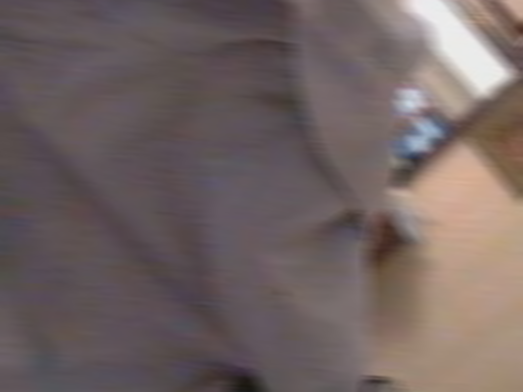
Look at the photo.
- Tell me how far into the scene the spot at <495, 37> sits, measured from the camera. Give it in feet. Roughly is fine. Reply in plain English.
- About 11 feet from the camera.
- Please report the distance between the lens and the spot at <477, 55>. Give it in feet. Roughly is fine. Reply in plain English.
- About 11 feet.
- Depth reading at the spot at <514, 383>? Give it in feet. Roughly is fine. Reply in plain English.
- I'd say 11 feet.
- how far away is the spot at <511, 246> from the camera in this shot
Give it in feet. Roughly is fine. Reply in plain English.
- Maybe 11 feet.
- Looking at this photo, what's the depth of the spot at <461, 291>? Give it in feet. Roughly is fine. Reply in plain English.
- Roughly 11 feet.
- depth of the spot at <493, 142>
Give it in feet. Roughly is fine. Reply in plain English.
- The spot at <493, 142> sits about 11 feet away.
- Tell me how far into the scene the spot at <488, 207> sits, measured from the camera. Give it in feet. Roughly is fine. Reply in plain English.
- Around 11 feet.
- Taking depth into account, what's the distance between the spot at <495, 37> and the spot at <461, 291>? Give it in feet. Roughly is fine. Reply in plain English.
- The distance is about 4 feet.
